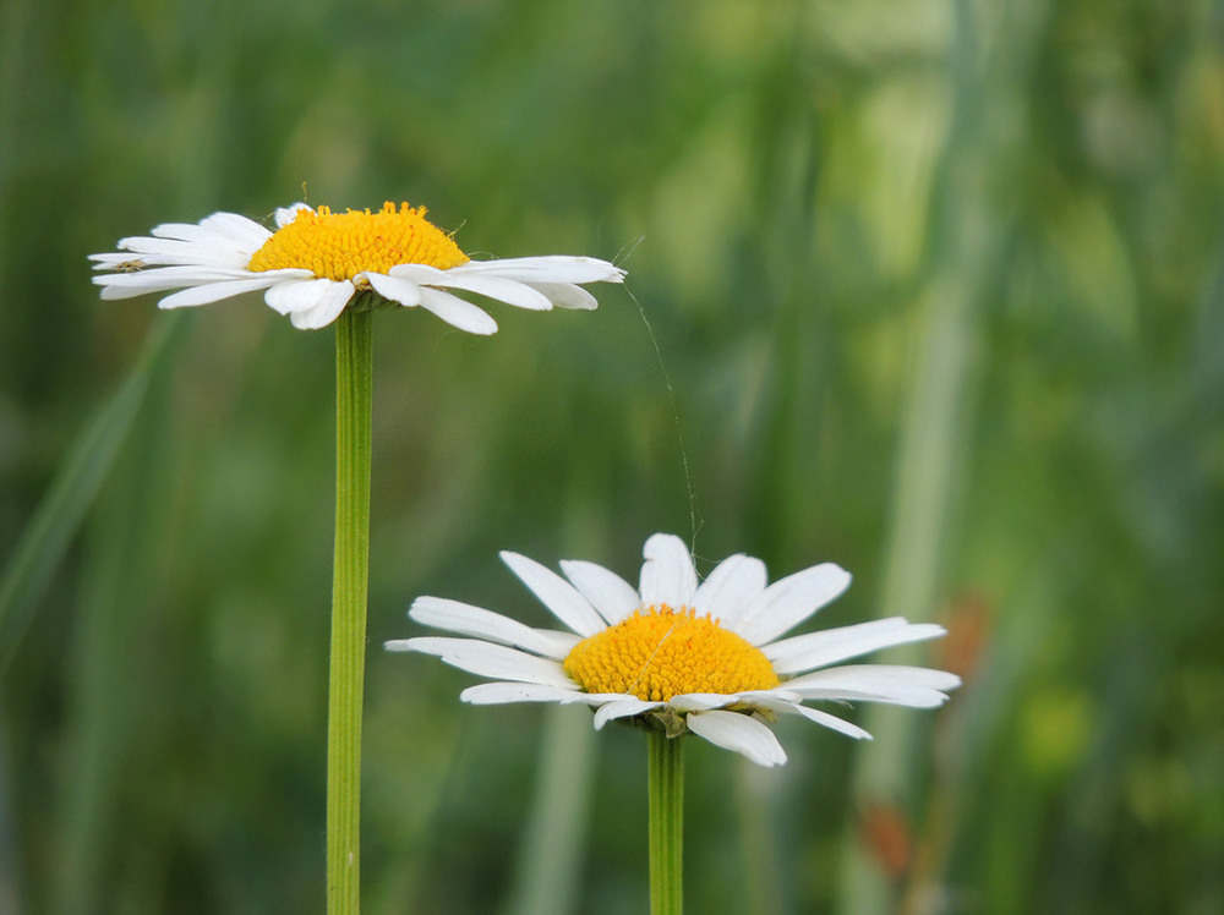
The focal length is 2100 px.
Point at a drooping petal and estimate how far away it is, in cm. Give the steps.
Location: (486, 658)
Opposite edges: (386, 644), (572, 680)
Size in the image = √((572 − 386)² + (680 − 644)²) = 189 px
Real size ≈ 1.5 cm
Distance from the camera = focal length × real size / size in the image = 2100 × 1.5 / 189 = 16.7 cm
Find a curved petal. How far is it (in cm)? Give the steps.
Location: (845, 644)
Opposite edges: (769, 658), (940, 626)
Size in the image = √((940 − 769)² + (658 − 626)²) = 174 px
Real size ≈ 1.5 cm
Distance from the camera = focal length × real size / size in the image = 2100 × 1.5 / 174 = 18.1 cm
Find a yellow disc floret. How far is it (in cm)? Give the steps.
Location: (358, 242)
Opposite edges: (255, 252), (453, 240)
Size in the image = √((453 − 255)² + (252 − 240)²) = 198 px
Real size ≈ 1.7 cm
Distance from the camera = focal length × real size / size in the image = 2100 × 1.7 / 198 = 18.0 cm
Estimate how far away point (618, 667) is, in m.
0.175
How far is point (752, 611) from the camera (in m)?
0.192
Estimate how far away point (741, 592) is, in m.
0.194
